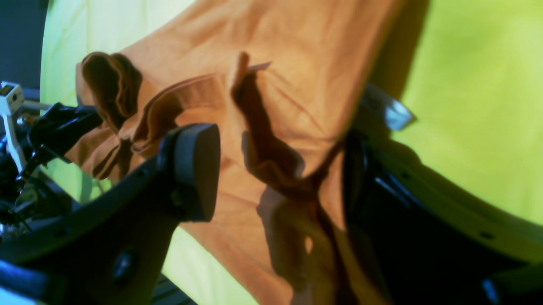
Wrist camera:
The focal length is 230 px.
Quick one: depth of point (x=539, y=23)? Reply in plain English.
Roughly 7.2 centimetres.
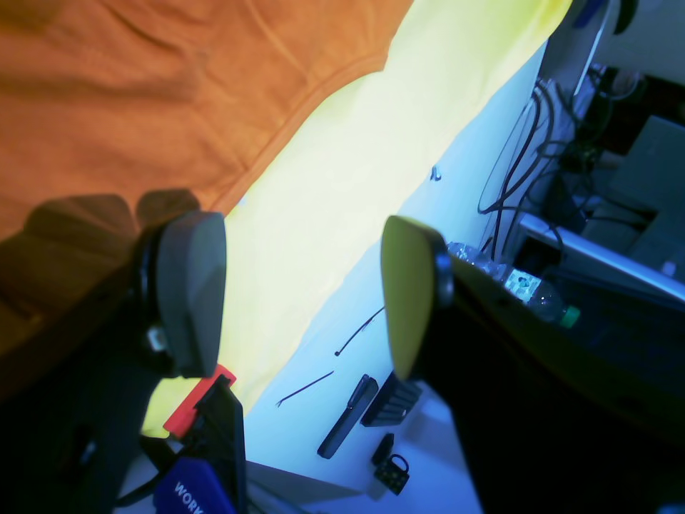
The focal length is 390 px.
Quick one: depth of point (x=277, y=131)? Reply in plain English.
Roughly 20.2 centimetres.
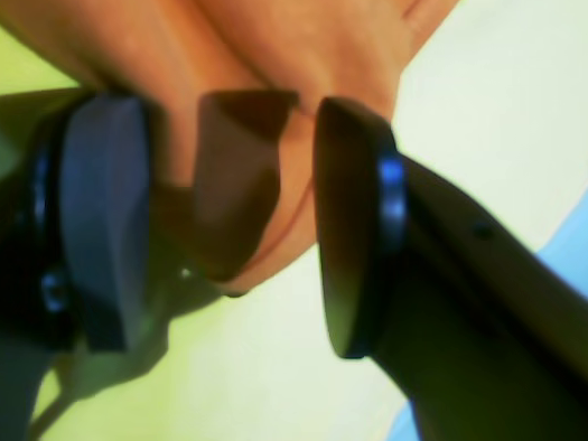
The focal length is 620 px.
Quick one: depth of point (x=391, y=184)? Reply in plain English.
Roughly 8.6 centimetres.
